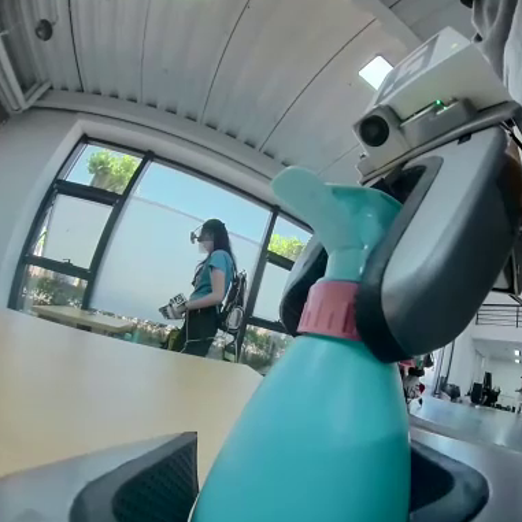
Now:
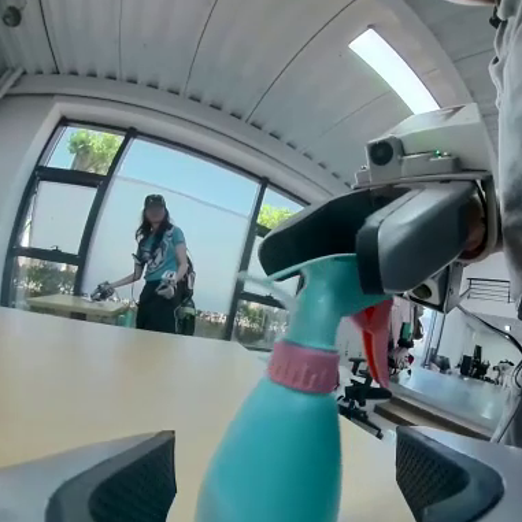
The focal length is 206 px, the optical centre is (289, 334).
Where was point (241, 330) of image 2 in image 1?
[248, 356]
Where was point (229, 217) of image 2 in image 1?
[240, 242]
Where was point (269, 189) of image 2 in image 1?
[280, 217]
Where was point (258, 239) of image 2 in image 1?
[269, 264]
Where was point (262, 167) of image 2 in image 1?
[274, 196]
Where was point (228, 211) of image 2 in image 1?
[239, 237]
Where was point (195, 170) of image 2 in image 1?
[209, 196]
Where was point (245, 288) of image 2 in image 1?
[254, 313]
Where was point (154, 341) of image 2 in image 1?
[161, 357]
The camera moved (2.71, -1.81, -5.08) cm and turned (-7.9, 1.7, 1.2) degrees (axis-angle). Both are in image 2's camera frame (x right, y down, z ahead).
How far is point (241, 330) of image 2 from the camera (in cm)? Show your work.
Same point in image 1: (248, 356)
Lens distortion: small
Without the rotation = (248, 356) rotated by (7.9, -1.7, -1.2) degrees = (242, 328)
Disparity in y = 328 - 330 = -2 px, too small to triangulate
Estimated depth ~ 262.9 cm
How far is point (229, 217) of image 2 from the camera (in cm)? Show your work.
Same point in image 1: (240, 242)
Lens distortion: too large to triangulate
Estimated depth ~ 221.3 cm
